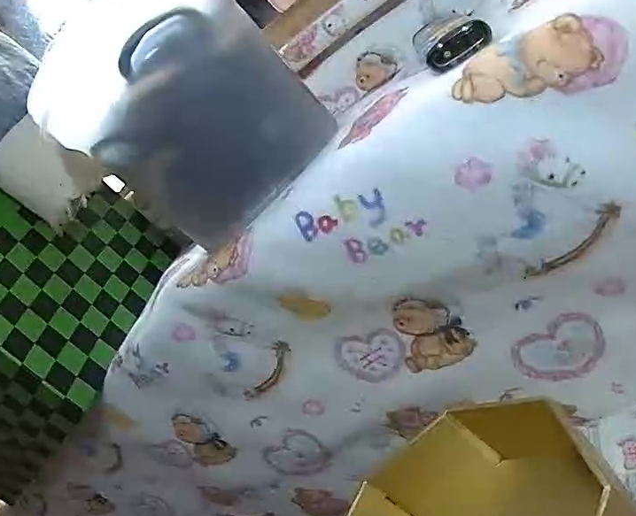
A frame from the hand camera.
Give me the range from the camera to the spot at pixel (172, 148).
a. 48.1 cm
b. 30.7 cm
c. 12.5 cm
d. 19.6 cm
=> d.
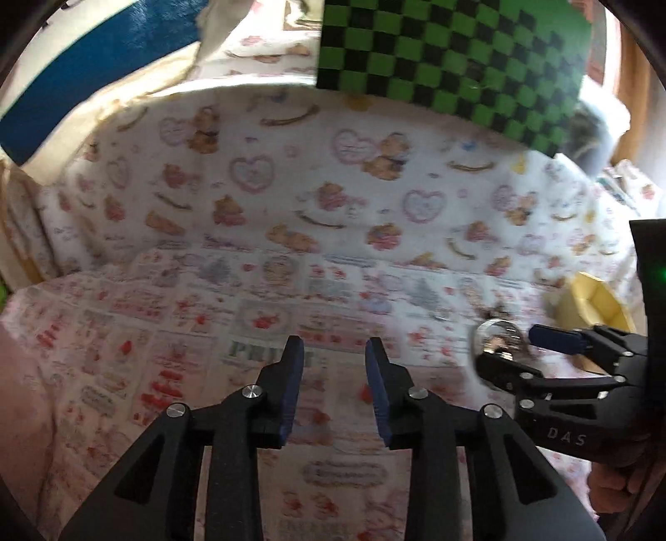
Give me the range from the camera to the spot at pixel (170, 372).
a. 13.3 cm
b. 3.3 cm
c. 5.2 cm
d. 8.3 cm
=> a.
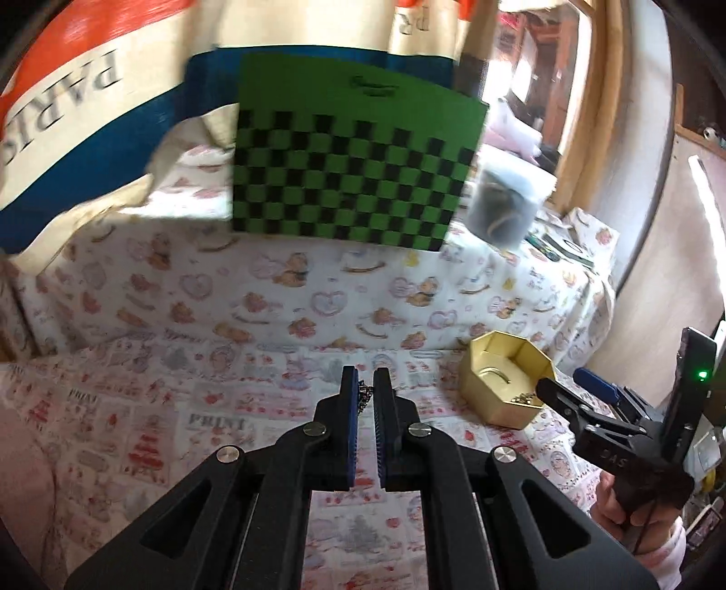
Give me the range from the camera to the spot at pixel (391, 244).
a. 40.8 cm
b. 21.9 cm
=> b.
